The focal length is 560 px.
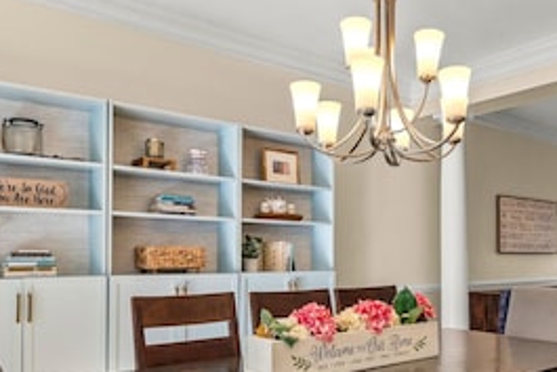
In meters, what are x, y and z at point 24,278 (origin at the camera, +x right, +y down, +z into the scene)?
(-1.22, 0.48, 2.86)

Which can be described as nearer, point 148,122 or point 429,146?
point 429,146

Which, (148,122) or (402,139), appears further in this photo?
(148,122)

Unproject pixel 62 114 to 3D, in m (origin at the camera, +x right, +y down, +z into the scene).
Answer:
(-1.18, -0.37, 3.38)

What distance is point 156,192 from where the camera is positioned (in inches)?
143

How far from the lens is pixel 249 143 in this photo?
157 inches

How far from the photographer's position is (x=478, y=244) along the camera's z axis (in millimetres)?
5736

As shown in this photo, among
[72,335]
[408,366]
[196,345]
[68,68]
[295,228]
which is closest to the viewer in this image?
[408,366]

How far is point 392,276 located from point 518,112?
2657mm

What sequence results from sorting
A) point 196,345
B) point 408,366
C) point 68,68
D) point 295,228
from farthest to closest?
point 295,228
point 68,68
point 196,345
point 408,366

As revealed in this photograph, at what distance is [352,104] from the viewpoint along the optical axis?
456 centimetres

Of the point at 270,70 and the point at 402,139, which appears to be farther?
the point at 270,70

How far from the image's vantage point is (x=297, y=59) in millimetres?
4202

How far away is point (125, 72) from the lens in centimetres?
360

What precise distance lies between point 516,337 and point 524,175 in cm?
419

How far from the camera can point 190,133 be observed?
12.5 feet

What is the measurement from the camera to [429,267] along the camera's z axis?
4921mm

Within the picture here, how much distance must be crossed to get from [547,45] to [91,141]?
2.99 metres

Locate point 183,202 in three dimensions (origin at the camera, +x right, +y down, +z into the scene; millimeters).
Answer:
(-550, 128, 3508)

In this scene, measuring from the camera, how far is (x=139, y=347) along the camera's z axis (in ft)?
7.00

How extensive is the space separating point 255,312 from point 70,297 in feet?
3.44

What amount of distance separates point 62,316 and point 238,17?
81.1 inches

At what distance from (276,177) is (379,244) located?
121cm
